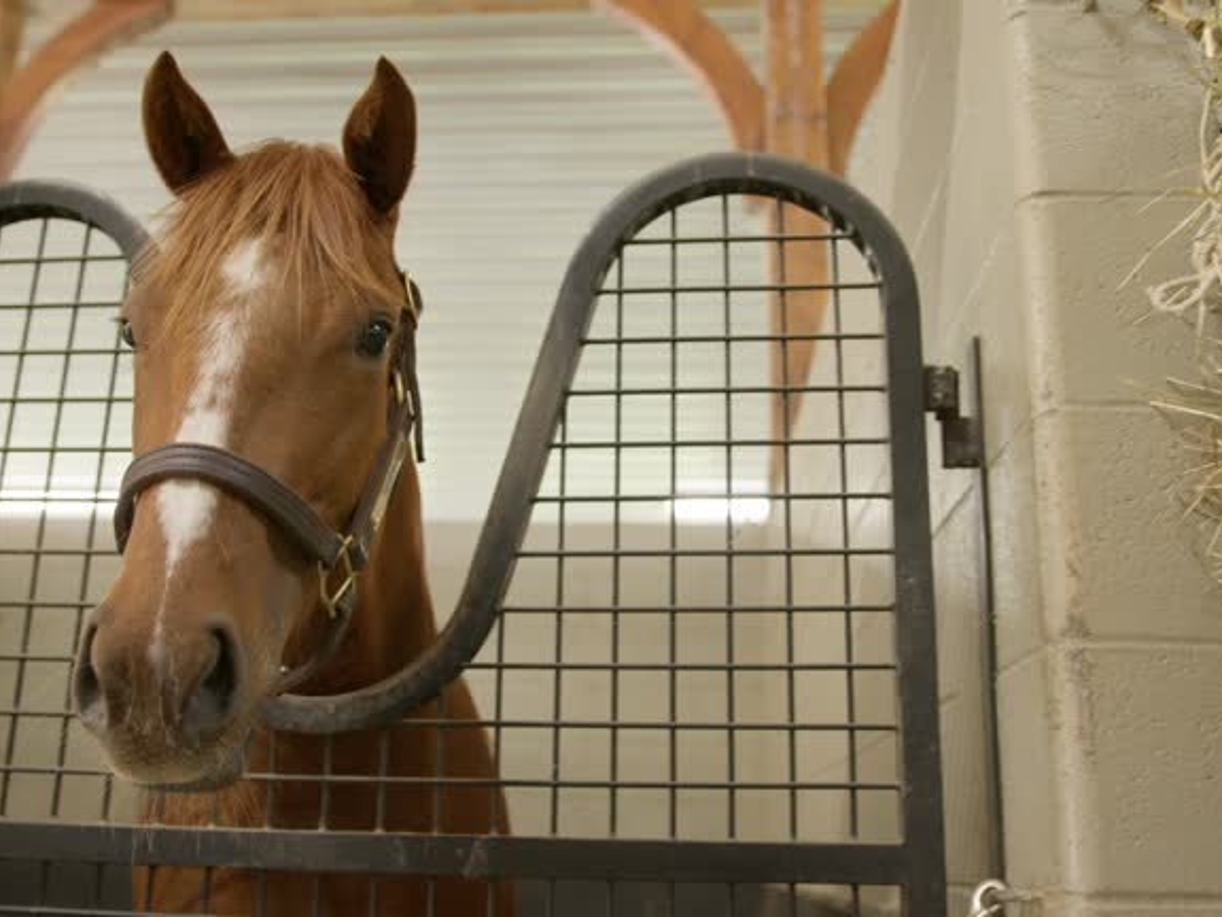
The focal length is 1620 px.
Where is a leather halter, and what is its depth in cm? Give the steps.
Pixel: (298, 506)
Edge pixels: (119, 548), (416, 408)
Size in pixels = √((416 - 119)² + (548 - 408)²) = 328 px
Actual size ≈ 26.0 cm
Distance from the camera = focal length × actual size / size in pixels = 1620 × 26.0 / 328 = 128.4 cm
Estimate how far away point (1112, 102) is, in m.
1.390
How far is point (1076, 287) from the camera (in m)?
1.349
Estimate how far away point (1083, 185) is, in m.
1.372
